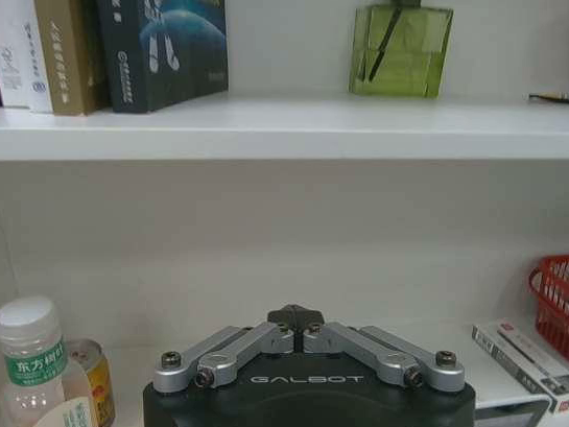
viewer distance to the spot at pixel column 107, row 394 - 42.2 cm
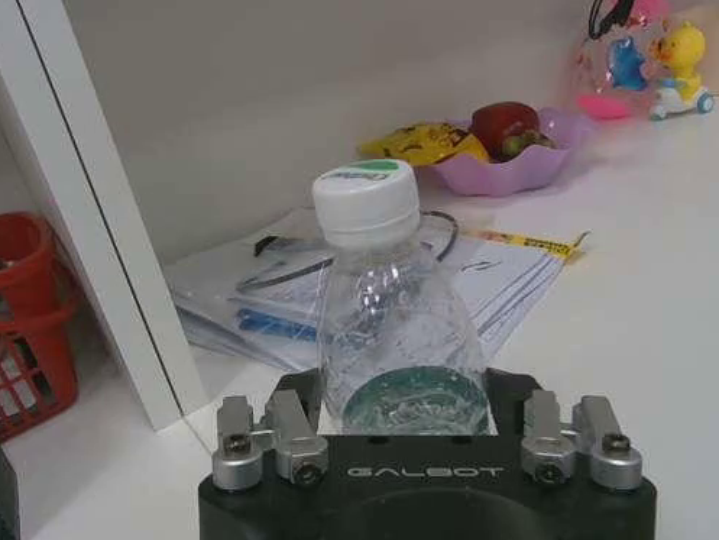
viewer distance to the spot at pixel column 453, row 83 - 74.2 cm
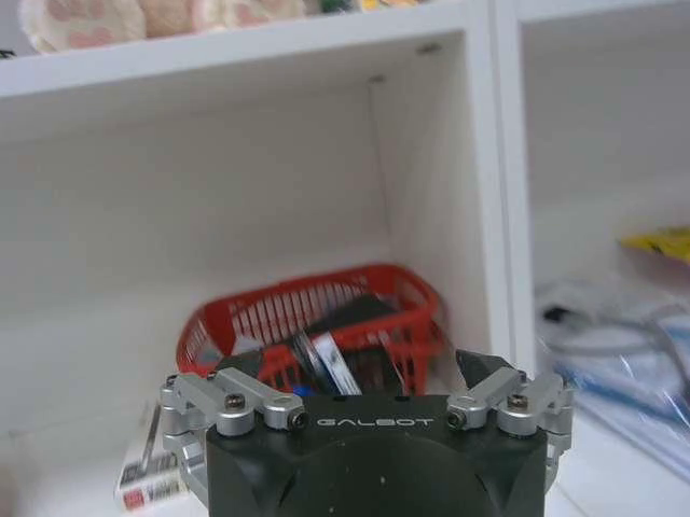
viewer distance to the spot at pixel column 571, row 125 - 55.4 cm
